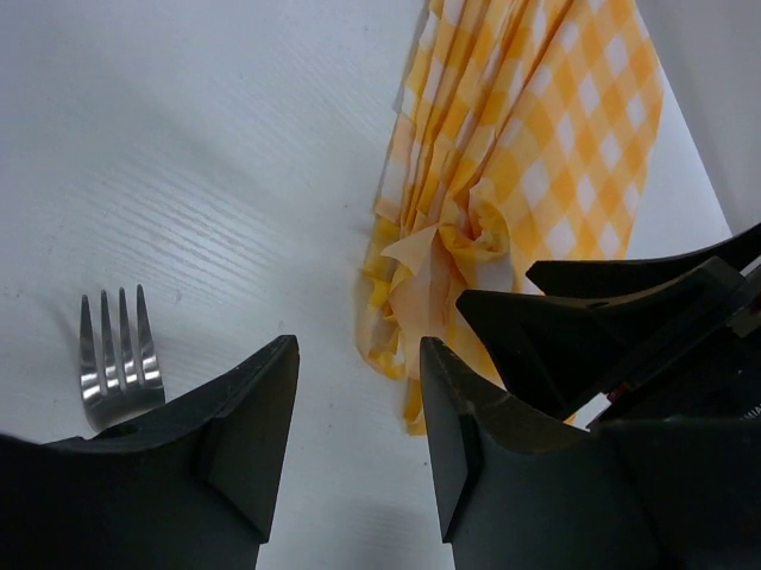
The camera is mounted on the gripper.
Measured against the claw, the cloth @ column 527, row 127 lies right.
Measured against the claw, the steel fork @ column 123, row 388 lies left.
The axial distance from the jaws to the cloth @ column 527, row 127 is eighteen centimetres.
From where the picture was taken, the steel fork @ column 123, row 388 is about seventeen centimetres away.
